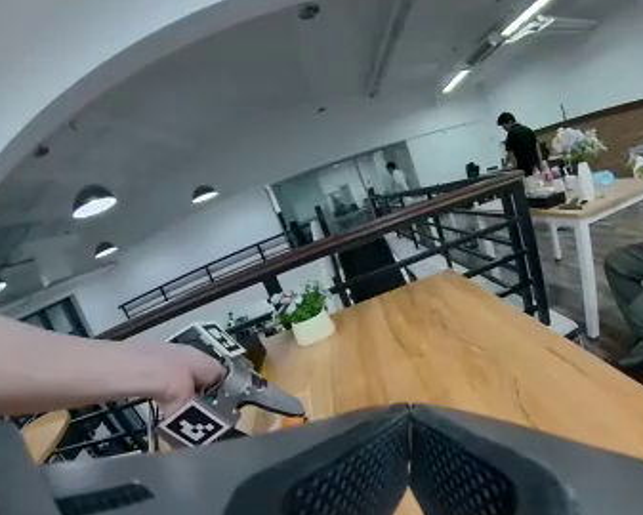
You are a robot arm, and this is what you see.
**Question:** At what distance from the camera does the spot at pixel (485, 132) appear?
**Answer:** 222.8 in

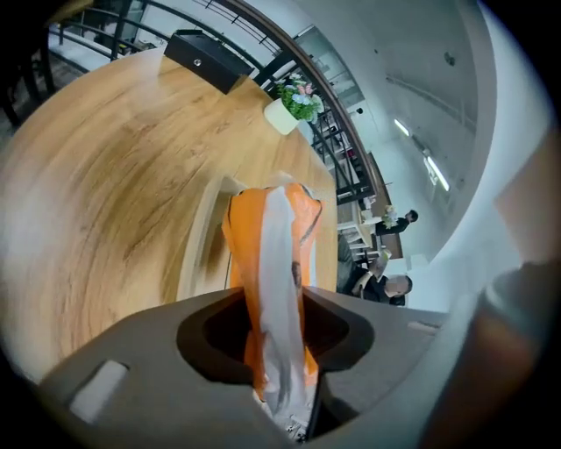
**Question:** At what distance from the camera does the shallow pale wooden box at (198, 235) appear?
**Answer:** 7.5 in

